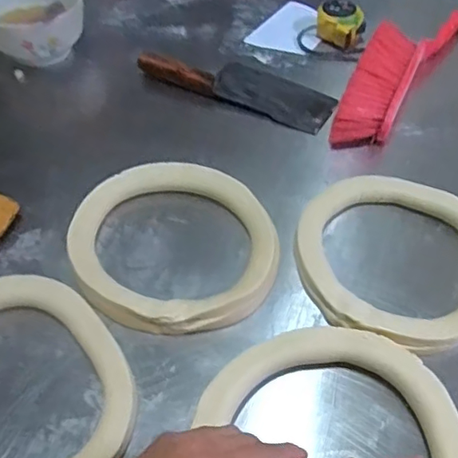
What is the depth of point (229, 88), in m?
0.759
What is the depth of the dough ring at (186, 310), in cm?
57.9
